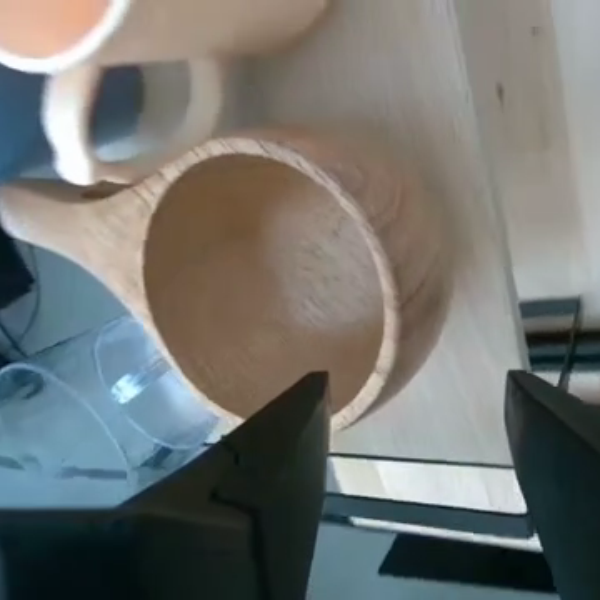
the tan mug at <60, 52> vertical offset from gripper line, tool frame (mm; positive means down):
-67
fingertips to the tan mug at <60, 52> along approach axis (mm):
34
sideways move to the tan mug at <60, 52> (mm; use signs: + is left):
79
